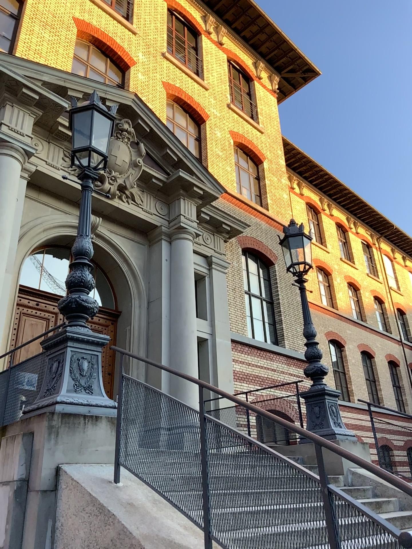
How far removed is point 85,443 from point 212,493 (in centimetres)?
141

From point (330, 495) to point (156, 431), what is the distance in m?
1.57

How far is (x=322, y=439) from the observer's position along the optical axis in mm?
2012

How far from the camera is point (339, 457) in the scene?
1931 mm

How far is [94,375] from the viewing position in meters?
4.13

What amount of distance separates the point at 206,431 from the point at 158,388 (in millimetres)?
638

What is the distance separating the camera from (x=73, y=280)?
4660 millimetres

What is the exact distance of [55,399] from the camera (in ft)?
12.5

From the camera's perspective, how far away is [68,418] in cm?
367

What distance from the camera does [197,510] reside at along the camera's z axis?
272 centimetres

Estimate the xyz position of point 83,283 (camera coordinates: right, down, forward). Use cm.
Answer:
(-123, 14, 461)

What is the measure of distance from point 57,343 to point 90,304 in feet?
1.56

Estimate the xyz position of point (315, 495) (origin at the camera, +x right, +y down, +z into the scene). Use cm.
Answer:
(49, 101, 204)

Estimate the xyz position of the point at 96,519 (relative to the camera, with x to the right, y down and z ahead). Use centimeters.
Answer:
(-70, 161, 294)

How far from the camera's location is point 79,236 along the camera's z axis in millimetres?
4770

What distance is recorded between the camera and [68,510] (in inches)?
125
